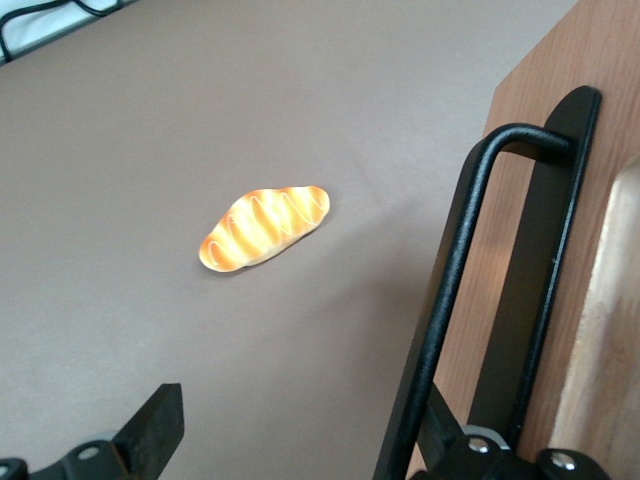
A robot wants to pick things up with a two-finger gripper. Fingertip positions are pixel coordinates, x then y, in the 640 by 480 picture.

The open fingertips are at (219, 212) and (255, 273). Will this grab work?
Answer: Yes

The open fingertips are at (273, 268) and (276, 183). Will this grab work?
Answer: Yes

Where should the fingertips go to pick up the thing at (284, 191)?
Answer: [[242, 188], [287, 261]]

